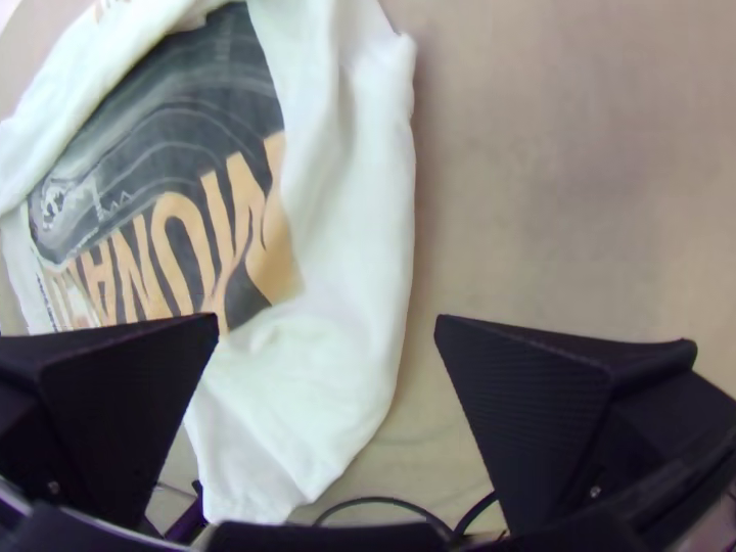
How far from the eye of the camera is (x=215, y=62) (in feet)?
0.56

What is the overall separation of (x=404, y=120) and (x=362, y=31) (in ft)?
0.19

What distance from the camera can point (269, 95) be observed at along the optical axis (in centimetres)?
16.9

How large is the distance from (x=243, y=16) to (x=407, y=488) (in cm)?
34.2

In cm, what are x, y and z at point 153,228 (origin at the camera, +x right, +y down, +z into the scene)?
(-15.7, -3.2, 22.2)

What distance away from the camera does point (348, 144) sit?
17.0cm

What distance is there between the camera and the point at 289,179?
0.570 ft

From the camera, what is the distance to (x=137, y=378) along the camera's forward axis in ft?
0.20

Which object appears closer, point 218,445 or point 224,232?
point 224,232

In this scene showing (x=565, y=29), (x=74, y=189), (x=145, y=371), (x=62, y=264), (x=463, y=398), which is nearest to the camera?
(x=145, y=371)

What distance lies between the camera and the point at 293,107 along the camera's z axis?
0.546 ft

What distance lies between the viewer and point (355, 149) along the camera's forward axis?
6.66 inches

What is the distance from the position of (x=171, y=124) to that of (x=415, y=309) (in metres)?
0.20

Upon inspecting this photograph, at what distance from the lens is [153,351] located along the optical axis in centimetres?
6.8

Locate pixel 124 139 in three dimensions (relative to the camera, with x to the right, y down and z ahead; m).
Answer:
(-0.187, -0.101, 0.207)

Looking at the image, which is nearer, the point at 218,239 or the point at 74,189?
the point at 218,239

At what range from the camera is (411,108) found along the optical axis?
15.8cm

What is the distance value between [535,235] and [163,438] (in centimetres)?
17.6

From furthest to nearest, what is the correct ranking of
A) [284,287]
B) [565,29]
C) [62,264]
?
[62,264], [284,287], [565,29]

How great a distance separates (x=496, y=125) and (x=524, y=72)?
0.109 ft

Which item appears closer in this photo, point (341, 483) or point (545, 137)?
point (545, 137)

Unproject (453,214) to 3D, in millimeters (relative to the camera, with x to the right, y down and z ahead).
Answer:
(44, -30, 172)

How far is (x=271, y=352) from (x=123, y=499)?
6.72 inches
